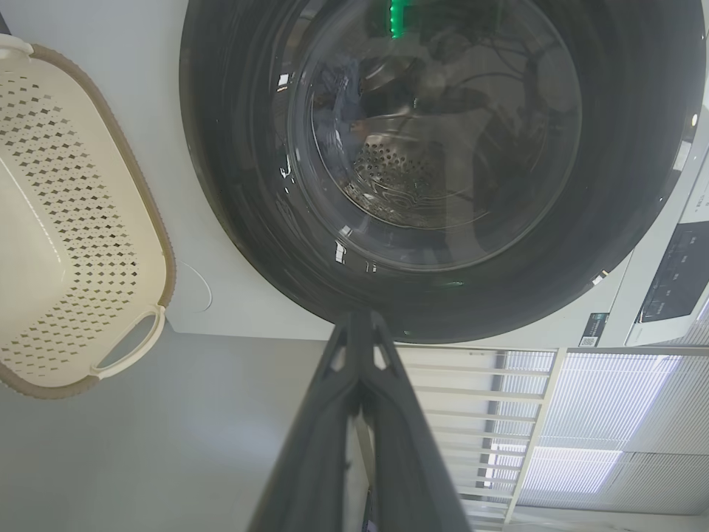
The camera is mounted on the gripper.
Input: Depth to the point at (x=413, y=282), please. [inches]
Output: about 17.0 in
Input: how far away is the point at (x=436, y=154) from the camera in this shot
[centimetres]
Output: about 39.6 cm
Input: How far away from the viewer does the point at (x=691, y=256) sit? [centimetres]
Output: about 37.7 cm
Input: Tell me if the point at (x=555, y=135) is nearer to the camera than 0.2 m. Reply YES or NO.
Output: NO
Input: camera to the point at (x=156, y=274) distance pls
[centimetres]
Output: about 46.1 cm
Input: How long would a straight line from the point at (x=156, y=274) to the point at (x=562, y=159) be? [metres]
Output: about 0.480 m
